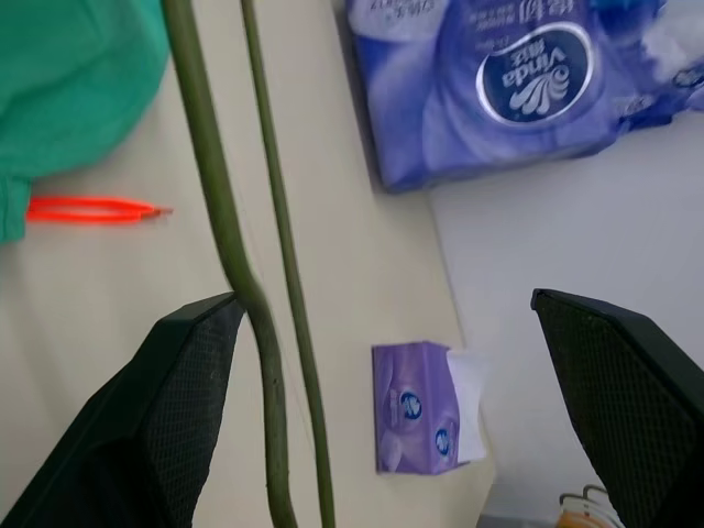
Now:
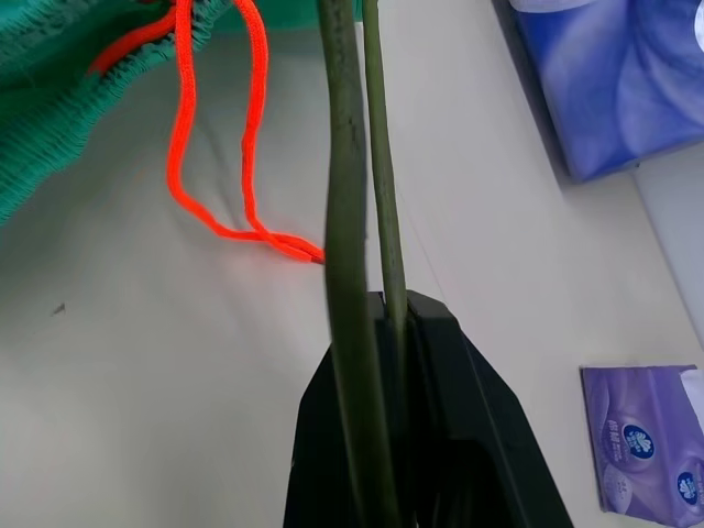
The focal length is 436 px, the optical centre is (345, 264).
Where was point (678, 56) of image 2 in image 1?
[464, 99]
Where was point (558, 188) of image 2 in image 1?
[371, 192]
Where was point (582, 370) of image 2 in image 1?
[373, 348]
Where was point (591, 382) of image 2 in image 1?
[379, 358]
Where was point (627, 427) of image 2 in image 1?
[404, 394]
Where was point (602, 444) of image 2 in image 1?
[383, 412]
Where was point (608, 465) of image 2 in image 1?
[386, 430]
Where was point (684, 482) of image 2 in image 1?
[440, 437]
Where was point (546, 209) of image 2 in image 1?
[359, 206]
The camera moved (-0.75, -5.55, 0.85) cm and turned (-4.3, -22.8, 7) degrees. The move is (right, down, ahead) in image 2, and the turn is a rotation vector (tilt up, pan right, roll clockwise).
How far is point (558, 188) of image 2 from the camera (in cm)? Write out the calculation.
Match in image 1: (371, 192)
Lens distortion: small
With the camera's turn undone = (371, 192) rotated by (4.3, 22.8, -7) degrees = (548, 133)
Disparity in y = 133 − 188 = -55 px
Pixels from centre = 133 − 264 = -131 px
Depth = (focal length × move down − pixels from centre × move ahead) / disparity = (436 × (-5.55) − (-131) × 0.85) / (-55) = (-2419.8 − (-111.35)) / (-55) = -2308.45 / (-55) = 42.0 cm
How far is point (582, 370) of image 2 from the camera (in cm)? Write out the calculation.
Match in image 1: (373, 348)
Lens distortion: small
With the camera's turn undone = (373, 348) rotated by (4.3, 22.8, -7) degrees = (570, 306)
Disparity in y = 306 − 370 = -64 px
Pixels from centre = 306 − 264 = 42 px
Depth = (focal length × move down − pixels from centre × move ahead) / disparity = (436 × (-5.55) − 42 × 0.85) / (-64) = (-2419.8 − 35.7) / (-64) = -2455.5 / (-64) = 38.4 cm
